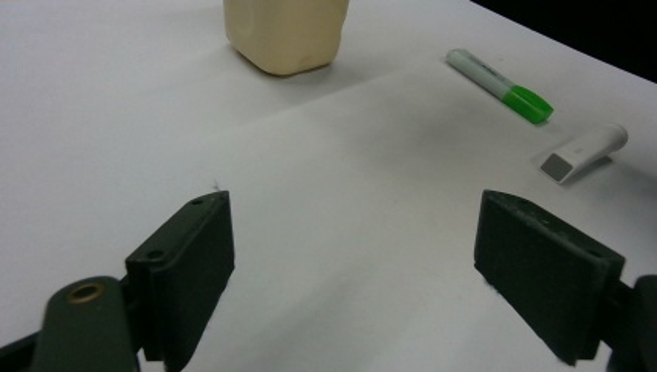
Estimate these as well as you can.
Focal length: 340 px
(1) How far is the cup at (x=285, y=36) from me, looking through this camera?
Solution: 25.5 cm.
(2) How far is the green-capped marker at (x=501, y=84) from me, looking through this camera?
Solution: 32.7 cm.
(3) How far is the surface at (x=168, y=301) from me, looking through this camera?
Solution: 6.3 cm.
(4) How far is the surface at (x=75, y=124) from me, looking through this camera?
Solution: 20.9 cm.
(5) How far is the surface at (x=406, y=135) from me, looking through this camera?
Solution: 26.5 cm.
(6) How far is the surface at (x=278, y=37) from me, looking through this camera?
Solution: 25.5 cm.
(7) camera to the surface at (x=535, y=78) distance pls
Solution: 38.6 cm.
